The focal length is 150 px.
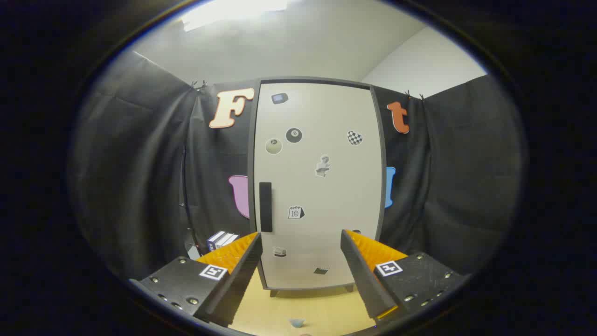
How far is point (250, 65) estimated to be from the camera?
1.280m

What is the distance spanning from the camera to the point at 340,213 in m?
0.388

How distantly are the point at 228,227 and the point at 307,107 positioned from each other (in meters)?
0.890

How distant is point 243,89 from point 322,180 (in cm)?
92.5

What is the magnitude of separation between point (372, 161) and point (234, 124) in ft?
2.689

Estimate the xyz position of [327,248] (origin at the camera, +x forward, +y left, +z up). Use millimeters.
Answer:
(392, -73, -248)

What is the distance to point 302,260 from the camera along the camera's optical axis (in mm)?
392

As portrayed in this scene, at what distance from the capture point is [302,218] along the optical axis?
0.385 meters

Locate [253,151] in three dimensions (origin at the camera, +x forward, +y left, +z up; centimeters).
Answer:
(37.1, 12.5, 6.5)

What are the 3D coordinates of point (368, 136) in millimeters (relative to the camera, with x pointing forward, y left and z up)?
(389, -185, 121)

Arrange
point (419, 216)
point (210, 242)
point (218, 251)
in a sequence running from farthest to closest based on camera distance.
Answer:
point (419, 216), point (210, 242), point (218, 251)

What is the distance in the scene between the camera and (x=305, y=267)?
0.393 m

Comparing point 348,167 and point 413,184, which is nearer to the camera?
point 348,167

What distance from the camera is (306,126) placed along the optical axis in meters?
0.382

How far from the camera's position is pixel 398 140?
0.864 m

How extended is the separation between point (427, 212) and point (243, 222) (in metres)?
1.208

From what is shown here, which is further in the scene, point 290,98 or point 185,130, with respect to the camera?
point 185,130

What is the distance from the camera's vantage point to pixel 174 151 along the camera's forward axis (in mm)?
749

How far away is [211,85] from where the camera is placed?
32.80 inches

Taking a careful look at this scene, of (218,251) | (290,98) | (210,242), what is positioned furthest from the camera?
(210,242)

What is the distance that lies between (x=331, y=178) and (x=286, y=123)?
20.3 cm

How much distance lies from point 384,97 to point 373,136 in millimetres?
803

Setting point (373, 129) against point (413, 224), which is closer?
point (373, 129)
